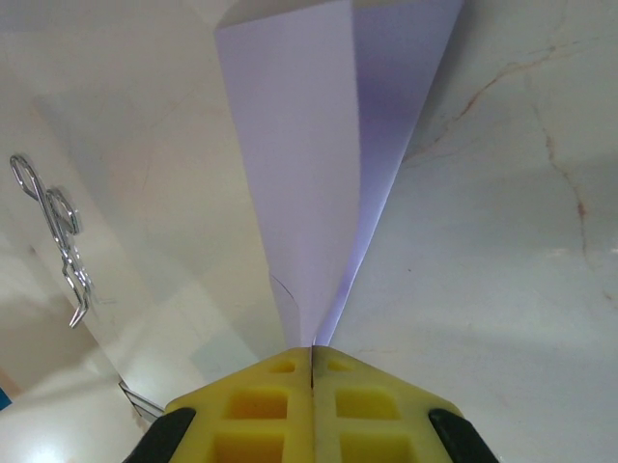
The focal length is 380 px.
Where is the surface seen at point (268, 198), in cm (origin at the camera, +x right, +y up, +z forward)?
(-1.5, 1.3, 15.0)

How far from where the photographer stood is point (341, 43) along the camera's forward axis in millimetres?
99

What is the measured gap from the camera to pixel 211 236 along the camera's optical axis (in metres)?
0.197

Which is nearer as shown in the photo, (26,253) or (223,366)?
(223,366)

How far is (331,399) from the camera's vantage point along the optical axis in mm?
67

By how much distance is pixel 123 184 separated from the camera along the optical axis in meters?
0.240

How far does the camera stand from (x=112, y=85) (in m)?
0.189

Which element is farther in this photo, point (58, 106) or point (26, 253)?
point (26, 253)

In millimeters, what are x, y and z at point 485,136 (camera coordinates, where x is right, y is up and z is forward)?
(42, 23, 90)

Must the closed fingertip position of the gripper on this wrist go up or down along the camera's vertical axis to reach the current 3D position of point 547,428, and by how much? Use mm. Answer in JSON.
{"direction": "down", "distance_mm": 29}

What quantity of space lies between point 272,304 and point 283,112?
101 mm

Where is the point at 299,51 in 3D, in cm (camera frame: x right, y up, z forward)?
(-0.2, 5.2, 10.9)

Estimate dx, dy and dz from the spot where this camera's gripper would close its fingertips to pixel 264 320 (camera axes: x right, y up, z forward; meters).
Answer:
(-0.025, -0.015, 0.112)

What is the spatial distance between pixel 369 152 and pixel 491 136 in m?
0.032

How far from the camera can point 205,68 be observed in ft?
0.459

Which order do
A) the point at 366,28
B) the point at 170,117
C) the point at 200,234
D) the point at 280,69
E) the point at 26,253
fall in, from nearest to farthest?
the point at 366,28
the point at 280,69
the point at 170,117
the point at 200,234
the point at 26,253

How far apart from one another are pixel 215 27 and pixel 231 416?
4.71 inches

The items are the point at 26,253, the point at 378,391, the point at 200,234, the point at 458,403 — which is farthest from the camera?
the point at 26,253

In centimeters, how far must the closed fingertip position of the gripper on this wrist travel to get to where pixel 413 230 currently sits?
5.1

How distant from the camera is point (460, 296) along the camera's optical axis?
0.382 feet

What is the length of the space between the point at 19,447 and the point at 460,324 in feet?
2.284

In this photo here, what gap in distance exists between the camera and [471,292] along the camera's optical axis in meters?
0.113

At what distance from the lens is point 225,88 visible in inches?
5.44

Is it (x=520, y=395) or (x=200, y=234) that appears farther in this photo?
(x=200, y=234)

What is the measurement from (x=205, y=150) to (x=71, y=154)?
167 millimetres

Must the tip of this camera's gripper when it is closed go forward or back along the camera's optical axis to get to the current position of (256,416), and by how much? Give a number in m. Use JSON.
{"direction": "back", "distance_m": 0.021}

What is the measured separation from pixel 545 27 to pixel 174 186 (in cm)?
17.1
